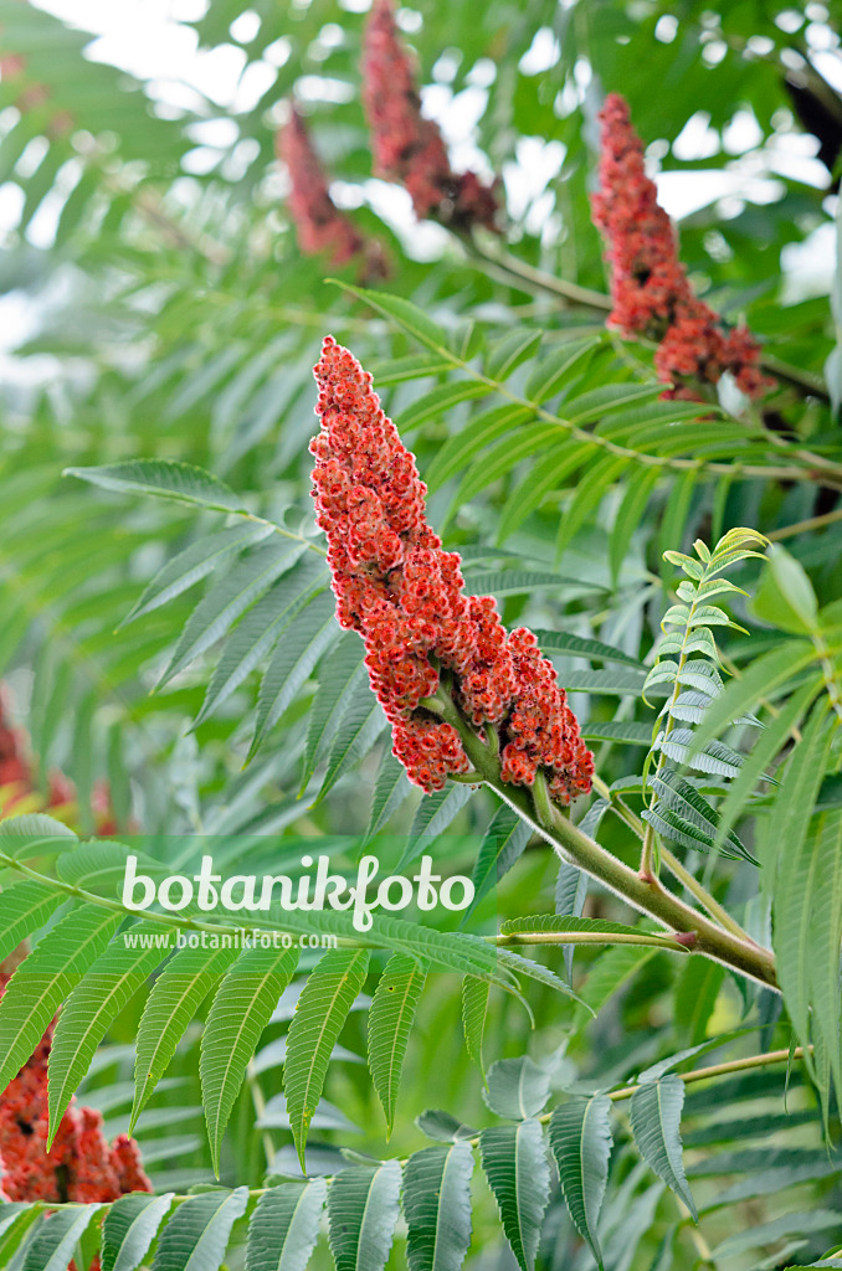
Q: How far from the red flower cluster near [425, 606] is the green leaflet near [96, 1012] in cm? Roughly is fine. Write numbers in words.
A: Twenty centimetres
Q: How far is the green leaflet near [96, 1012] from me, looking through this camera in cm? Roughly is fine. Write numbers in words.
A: Fifty-six centimetres
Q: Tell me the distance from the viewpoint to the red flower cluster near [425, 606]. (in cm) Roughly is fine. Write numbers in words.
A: Fifty-one centimetres
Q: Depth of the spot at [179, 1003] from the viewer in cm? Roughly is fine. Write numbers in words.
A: Fifty-six centimetres
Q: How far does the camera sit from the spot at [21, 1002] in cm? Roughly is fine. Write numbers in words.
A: Fifty-six centimetres
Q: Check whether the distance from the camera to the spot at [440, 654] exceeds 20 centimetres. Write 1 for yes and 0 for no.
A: 1
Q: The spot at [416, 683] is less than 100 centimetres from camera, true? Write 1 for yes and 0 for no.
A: 1
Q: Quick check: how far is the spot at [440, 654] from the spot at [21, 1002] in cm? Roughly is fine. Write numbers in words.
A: Twenty centimetres
